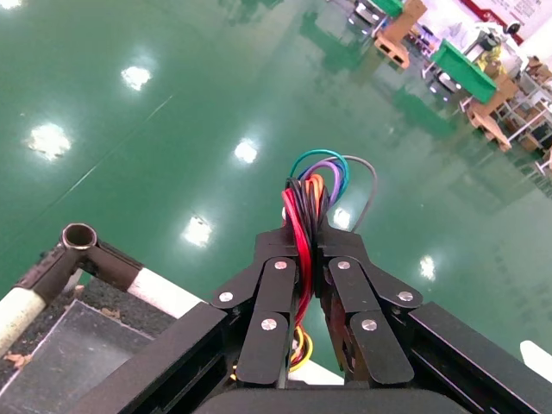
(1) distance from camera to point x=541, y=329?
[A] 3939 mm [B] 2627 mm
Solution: [B]
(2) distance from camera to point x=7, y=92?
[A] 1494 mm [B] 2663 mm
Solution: [A]
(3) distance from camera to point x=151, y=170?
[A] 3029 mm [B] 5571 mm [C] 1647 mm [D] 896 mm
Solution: [C]
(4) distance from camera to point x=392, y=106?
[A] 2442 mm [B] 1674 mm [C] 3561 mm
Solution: [C]
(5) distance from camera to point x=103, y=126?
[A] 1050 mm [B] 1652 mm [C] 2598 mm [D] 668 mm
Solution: [B]
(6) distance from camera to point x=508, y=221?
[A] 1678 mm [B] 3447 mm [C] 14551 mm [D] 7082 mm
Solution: [B]
